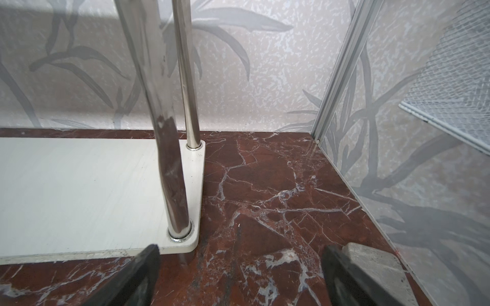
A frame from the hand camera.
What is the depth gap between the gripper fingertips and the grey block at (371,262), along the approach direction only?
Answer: 8.3 cm
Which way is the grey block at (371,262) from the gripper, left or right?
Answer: right
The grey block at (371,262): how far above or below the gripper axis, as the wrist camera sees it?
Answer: down 13.4 cm
